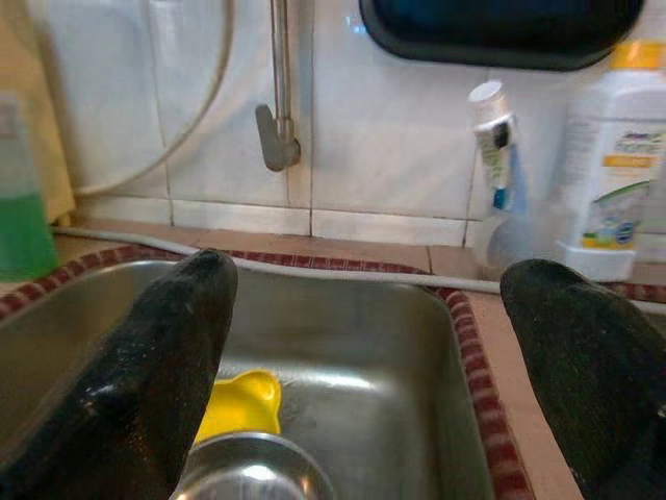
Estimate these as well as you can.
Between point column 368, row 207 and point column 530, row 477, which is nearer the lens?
point column 530, row 477
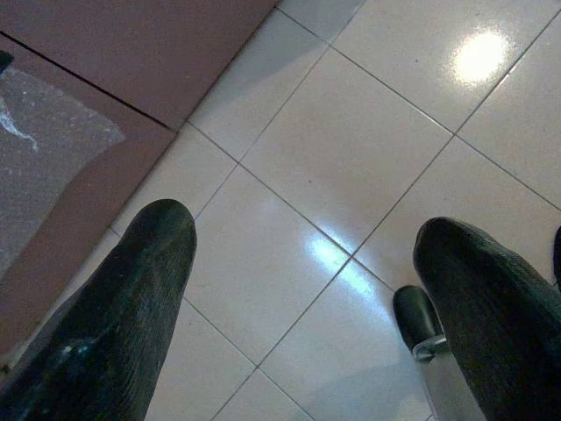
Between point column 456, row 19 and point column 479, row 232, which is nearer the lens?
point column 479, row 232
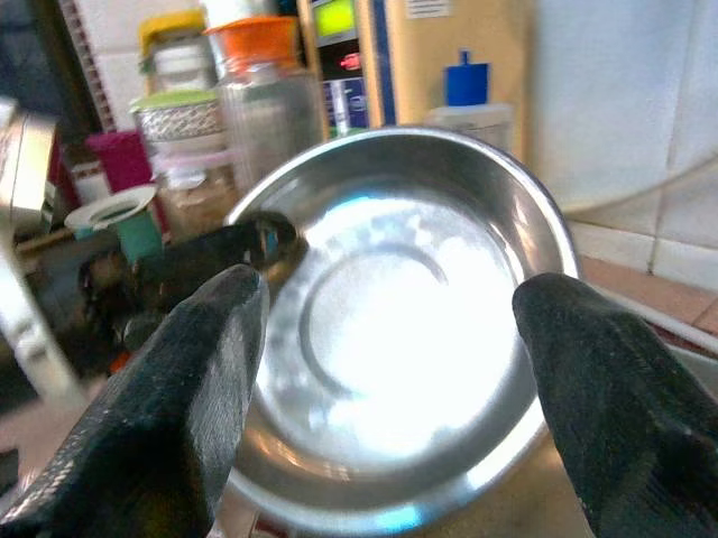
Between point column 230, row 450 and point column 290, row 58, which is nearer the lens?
point column 230, row 450
